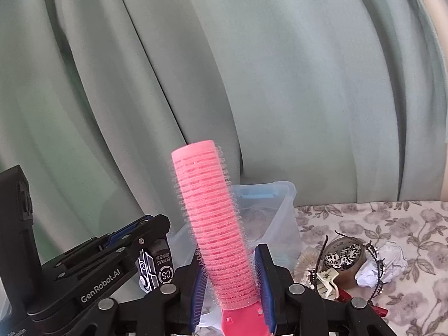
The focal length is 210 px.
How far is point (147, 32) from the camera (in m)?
0.332
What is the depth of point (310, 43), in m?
0.266
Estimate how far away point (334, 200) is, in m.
0.481
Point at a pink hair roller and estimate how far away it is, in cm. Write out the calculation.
Position in the image: (196, 162)
Opposite edges: (199, 249), (242, 237)
Span in pixels = √((242 − 199)² + (249 − 237)²) = 45 px
Physical span ≈ 2.2 cm
Depth = focal length × physical span ÷ span in pixels = 210 × 2.2 ÷ 45 = 10.3 cm
